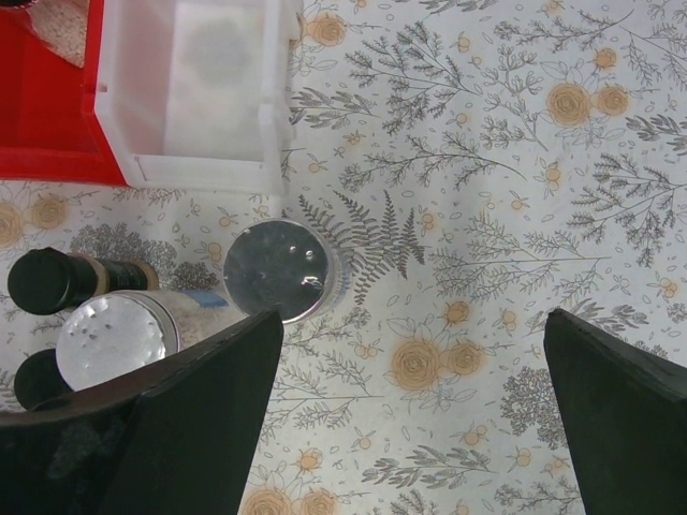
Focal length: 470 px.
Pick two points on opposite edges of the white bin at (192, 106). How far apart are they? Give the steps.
Real size ≈ 12.9 cm
Opposite edges: (96, 87), (287, 97)
Apparent size = √((287 - 96)² + (97 - 87)²) = 191 px
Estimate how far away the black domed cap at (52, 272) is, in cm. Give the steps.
Real size ≈ 3.9 cm
Opposite edges: (52, 249), (52, 313)
Apparent size = 313 - 249 = 64 px
Depth = focal length · real size / apparent size = 470 · 3.9 / 64 = 28.6 cm
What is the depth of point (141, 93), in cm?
35.1
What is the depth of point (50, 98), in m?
0.389
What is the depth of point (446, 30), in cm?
41.2
